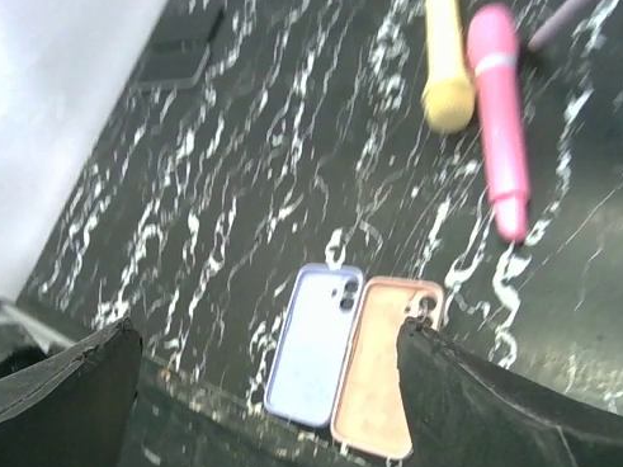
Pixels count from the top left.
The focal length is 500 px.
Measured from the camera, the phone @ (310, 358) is 49 centimeters away.
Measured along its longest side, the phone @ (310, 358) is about 15 centimeters.
